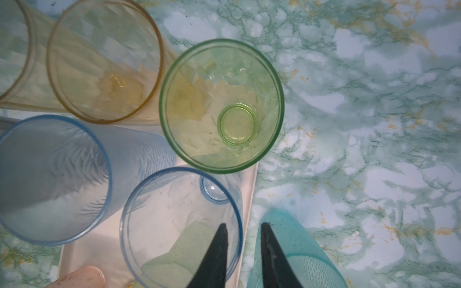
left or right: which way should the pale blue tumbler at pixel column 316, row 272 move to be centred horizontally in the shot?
left
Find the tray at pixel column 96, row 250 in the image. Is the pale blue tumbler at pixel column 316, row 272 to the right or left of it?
right
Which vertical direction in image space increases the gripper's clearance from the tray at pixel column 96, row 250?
up
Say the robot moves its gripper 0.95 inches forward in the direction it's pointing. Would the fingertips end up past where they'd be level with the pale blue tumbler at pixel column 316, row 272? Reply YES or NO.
YES
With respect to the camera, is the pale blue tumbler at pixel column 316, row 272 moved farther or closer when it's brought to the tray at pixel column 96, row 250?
farther
